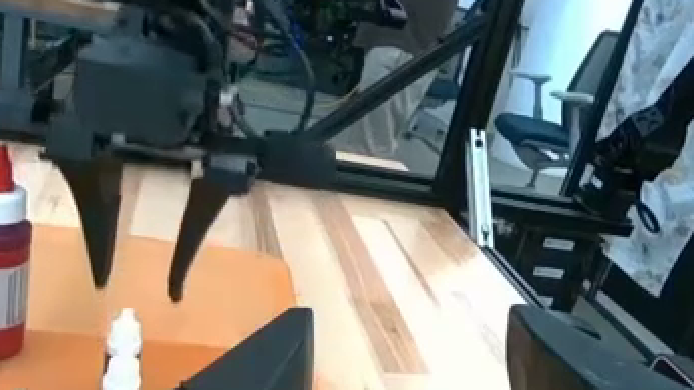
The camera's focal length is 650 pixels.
Operator: How far is the bin at (268,292) away from pixel (324,326) (m)? Format: JSON
Robot: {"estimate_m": 0.088}
Operator: Estimate the distance from the camera to the bin at (268,292). Give it in m. Format: JSON
Robot: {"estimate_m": 0.410}
Operator: Distance of pixel (324,326) from the lens (m)? Format: JSON
Robot: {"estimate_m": 0.483}
Operator: Distance from pixel (111,354) to pixel (401,87) (m)? Format: JSON
Robot: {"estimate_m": 0.510}
Operator: How far away does pixel (401,87) sit from the point where this was shot (m)? Format: JSON
Robot: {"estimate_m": 0.750}
Operator: I'd like the distance from the camera to pixel (111,354). Give it in m. Format: JSON
Robot: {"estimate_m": 0.315}
